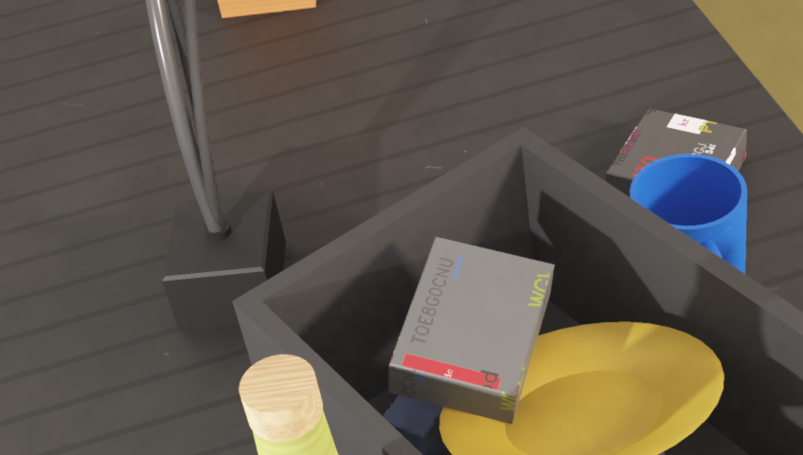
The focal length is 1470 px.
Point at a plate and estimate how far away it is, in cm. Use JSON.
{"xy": [599, 395], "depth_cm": 74.3}
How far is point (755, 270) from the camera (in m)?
0.90
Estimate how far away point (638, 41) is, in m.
1.09
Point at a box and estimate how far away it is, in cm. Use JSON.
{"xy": [472, 330], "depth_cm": 74.4}
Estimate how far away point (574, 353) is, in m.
0.78
